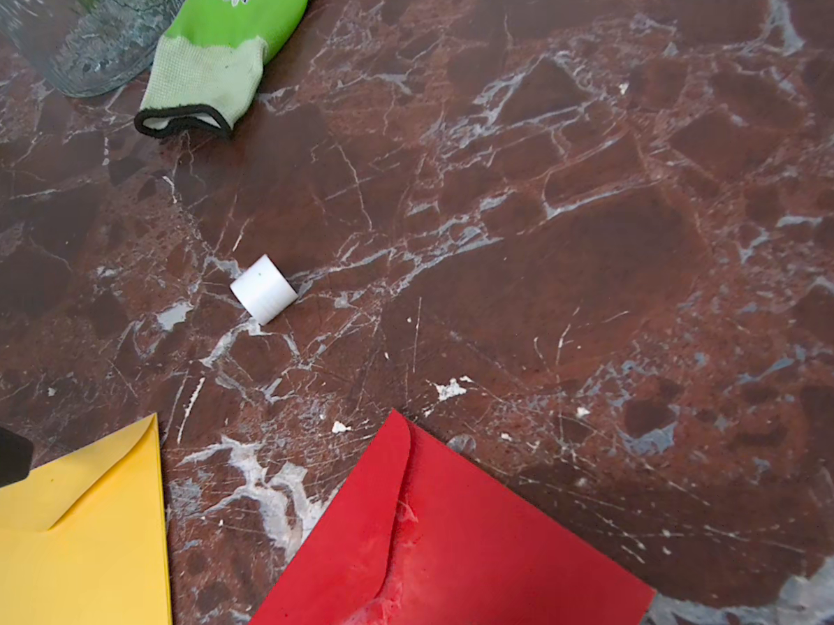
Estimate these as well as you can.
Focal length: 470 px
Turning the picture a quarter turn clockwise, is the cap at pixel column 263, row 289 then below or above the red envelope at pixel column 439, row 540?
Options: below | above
above
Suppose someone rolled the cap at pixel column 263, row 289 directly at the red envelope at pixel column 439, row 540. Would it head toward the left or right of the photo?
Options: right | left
right
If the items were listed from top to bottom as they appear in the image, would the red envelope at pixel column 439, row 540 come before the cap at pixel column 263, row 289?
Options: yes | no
no
